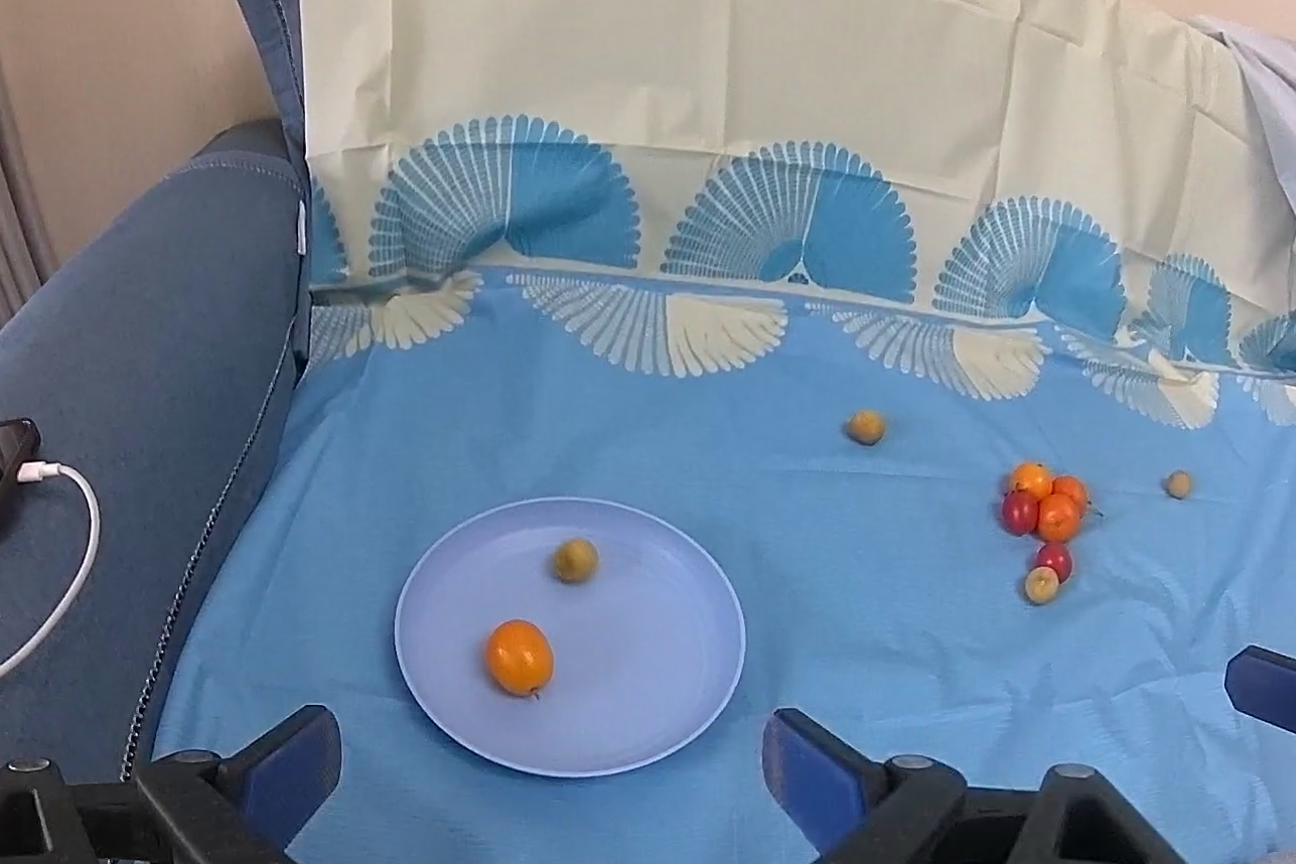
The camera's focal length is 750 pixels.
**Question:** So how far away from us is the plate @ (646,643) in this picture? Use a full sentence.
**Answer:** From where the picture was taken, the plate @ (646,643) is about 42.3 centimeters away.

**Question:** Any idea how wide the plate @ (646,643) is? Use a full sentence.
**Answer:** The true width of the plate @ (646,643) is 19.4 centimeters.

